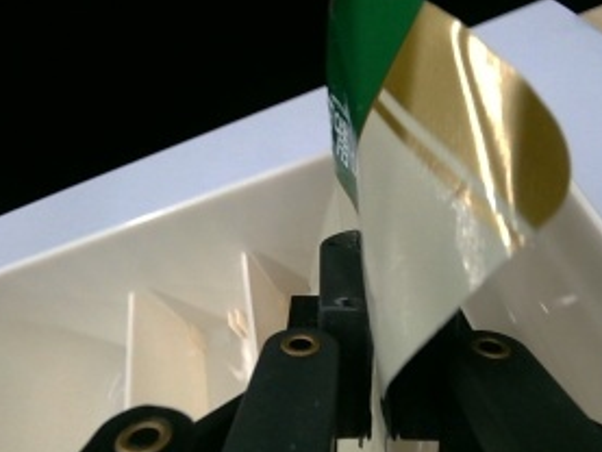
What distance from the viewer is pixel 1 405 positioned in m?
0.19

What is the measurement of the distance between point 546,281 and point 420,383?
13.4 centimetres

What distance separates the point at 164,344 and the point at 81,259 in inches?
2.03

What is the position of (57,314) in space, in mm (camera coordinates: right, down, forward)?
(-111, 40, 220)

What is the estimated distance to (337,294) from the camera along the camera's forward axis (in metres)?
0.08

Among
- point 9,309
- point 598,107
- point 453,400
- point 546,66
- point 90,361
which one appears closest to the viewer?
point 453,400

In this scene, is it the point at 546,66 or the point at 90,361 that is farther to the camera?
the point at 546,66

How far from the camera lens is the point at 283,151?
33.7 cm

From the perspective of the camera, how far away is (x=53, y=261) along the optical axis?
0.20 metres

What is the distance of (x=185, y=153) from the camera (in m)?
0.37

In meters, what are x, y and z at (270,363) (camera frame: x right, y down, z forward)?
(-0.004, 0.020, 0.068)

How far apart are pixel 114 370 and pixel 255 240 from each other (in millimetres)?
112

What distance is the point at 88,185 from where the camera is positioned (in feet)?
1.24

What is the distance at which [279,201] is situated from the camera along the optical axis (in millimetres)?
192

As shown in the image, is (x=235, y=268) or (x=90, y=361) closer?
(x=235, y=268)

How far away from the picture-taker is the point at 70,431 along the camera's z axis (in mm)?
219

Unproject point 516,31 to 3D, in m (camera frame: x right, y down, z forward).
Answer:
(0.159, -0.144, 0.344)

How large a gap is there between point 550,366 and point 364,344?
154 millimetres

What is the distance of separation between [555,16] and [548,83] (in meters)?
0.08

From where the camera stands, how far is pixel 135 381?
18.4 centimetres

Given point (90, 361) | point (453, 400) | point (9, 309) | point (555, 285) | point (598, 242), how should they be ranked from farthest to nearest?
point (90, 361), point (9, 309), point (555, 285), point (598, 242), point (453, 400)

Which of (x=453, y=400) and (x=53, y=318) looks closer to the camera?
(x=453, y=400)

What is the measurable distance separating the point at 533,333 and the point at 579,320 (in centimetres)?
3.9
